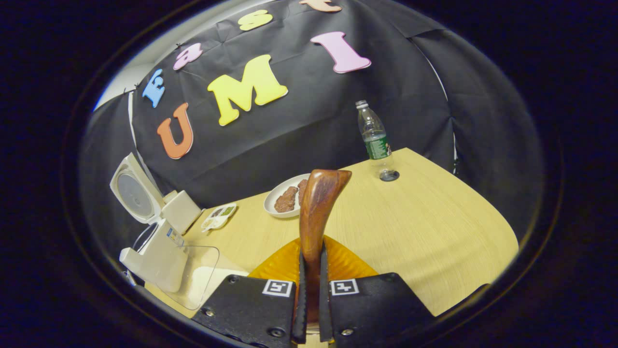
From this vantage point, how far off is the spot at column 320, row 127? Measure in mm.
Around 582 mm.
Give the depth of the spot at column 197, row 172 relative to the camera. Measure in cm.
66.9 cm from the camera.
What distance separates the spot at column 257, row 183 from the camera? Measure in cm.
Close to 69.8 cm.
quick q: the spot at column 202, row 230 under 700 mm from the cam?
Yes
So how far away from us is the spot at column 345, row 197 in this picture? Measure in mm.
Around 379 mm.
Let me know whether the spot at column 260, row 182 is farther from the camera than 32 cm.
Yes
